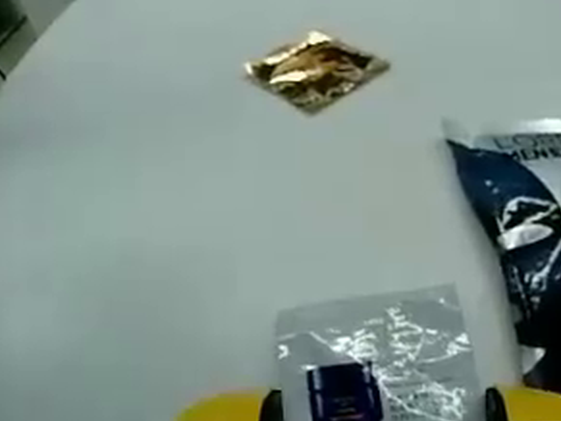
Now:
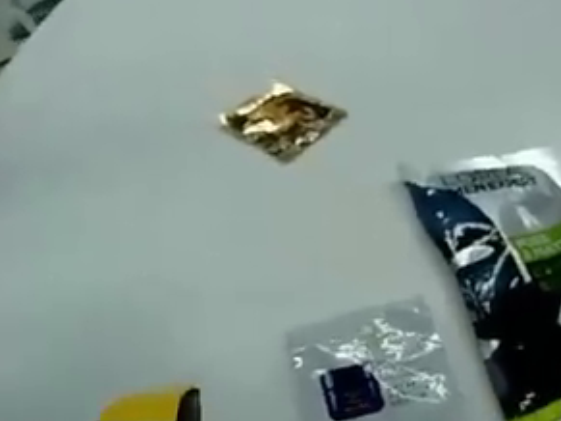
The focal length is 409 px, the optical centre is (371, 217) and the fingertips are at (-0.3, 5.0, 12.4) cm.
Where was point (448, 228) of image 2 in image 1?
[497, 201]
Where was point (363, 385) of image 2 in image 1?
[360, 390]
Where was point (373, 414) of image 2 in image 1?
out of view
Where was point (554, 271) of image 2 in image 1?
out of view
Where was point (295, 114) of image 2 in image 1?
[330, 64]
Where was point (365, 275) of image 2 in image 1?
[396, 249]
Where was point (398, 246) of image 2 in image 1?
[436, 217]
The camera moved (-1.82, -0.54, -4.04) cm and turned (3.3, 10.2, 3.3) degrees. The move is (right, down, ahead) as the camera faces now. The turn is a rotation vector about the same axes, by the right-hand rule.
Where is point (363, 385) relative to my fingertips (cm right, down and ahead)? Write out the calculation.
In image 1: (360, 390)
Lens distortion: small
With the camera's turn undone = (360, 390) rotated by (-3.3, -10.2, -3.3) degrees = (296, 425)
Parallax in x = 296 − 363 = -67 px
Pixels from centre = 296 − 371 = -75 px
Depth = (focal length × move right − pixels from centre × move ahead) / parallax = (409 × (-1.82) − (-75) × (-4.04)) / (-67) = (-744.38 − 303) / (-67) = -1047.38 / (-67) = 15.6 cm
Right of the camera ≈ -0.3 cm
Down from the camera ≈ 6.9 cm
Offset = (right, down, depth) − fingertips = (-0.3, 6.9, 15.6) − (-0.3, 5.0, 12.4) = (0.0, 1.9, 3.2) cm
Between the fingers? no
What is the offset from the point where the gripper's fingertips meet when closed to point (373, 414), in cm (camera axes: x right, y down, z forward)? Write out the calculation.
In image 1: out of view, so can't triangulate
Depth by eye ≈ 15.2 cm
Right of the camera ≈ 0.1 cm
Down from the camera ≈ 8.0 cm
Offset = (right, down, depth) − fingertips = (0.1, 8.0, 15.2) − (-0.3, 5.0, 12.4) = (0.4, 3.0, 2.8) cm
Between the fingers? no
